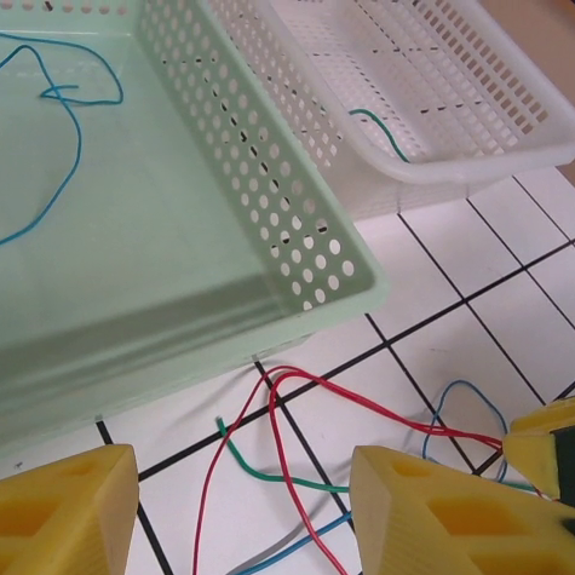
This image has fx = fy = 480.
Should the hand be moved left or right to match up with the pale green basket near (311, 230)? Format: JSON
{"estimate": "right"}

